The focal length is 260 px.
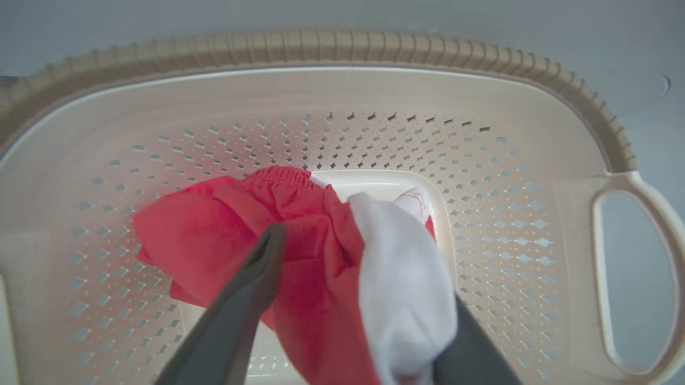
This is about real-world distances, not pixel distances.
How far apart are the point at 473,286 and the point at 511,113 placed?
125 mm

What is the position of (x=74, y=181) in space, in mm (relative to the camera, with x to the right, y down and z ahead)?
(-137, -14, 128)

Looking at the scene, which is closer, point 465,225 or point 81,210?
point 81,210

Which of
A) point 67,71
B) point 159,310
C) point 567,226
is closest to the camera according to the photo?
point 67,71

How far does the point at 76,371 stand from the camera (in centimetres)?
12.1

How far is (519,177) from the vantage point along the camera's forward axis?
0.152 metres

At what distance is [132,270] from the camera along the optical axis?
0.555ft

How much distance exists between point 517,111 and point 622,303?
361 millimetres

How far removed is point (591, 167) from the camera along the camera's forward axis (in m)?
0.118

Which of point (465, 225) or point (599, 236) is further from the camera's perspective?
point (465, 225)

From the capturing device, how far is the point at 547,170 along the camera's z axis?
137mm

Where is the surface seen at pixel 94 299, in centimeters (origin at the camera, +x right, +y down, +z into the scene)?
(-14.0, 5.2, 14.2)

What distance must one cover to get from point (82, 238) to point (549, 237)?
0.847 feet

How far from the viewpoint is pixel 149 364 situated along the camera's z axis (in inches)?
6.49

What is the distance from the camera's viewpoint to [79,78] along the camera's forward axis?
0.101 m

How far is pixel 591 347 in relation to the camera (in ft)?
0.407

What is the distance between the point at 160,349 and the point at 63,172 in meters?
0.128
